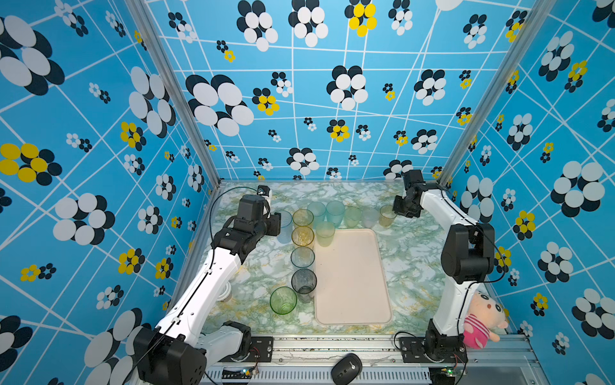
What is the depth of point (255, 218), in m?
0.593
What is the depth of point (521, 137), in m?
0.786
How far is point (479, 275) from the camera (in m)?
0.550
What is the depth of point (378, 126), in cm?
103.2
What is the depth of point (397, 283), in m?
0.891
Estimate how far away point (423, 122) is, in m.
1.006
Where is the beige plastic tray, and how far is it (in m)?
(342, 286), 0.879 m
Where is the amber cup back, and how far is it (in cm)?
(307, 218), 97.4 cm
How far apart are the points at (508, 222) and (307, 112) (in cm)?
86.5
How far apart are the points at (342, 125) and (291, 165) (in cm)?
32.5
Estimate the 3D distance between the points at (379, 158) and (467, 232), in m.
0.703
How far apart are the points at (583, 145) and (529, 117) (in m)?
0.201
